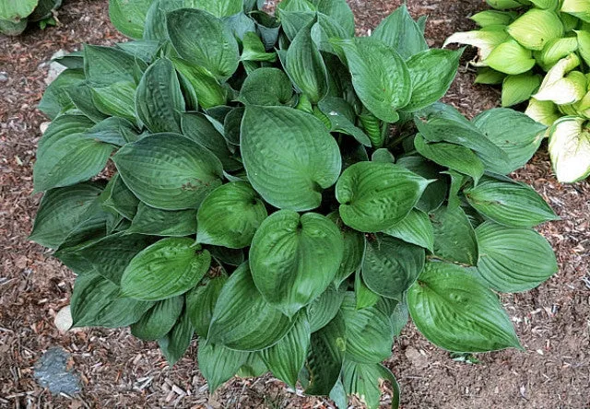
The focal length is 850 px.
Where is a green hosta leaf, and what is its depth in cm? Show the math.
Position in the image: (458, 311)
Opposite edges: (416, 283), (518, 347)
Size in the image = sqrt((518 - 416)**2 + (347 - 283)**2) = 120 px
Physical size ~ 19.1 cm
Depth = focal length * physical size / size in the image = 850 * 19.1 / 120 = 135.3 cm
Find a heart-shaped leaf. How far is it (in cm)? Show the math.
Position in the image: (295, 258)
Opposite edges: (274, 305), (314, 213)
Size in the image = sqrt((314 - 274)**2 + (305 - 213)**2) = 100 px
Physical size ~ 14.3 cm
Depth = focal length * physical size / size in the image = 850 * 14.3 / 100 = 121.5 cm
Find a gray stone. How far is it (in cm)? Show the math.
Position in the image: (57, 373)
Opposite edges: (42, 355), (73, 394)
Size in the image = sqrt((73 - 42)**2 + (394 - 355)**2) = 50 px
Physical size ~ 10.2 cm
Depth = focal length * physical size / size in the image = 850 * 10.2 / 50 = 173.4 cm
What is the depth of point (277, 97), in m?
1.363
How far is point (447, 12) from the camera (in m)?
2.283
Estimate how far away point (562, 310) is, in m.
1.869
